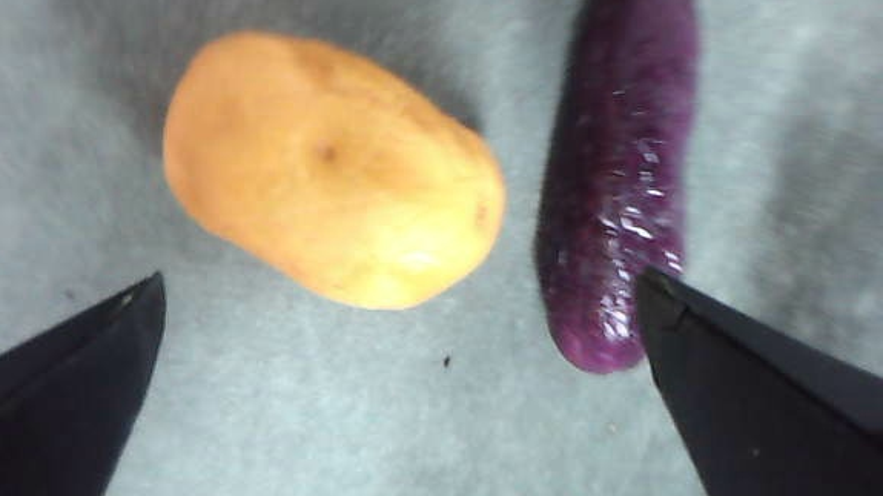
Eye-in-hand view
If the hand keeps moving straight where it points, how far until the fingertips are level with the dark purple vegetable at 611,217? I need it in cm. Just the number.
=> 7.0
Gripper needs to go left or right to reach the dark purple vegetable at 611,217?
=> right
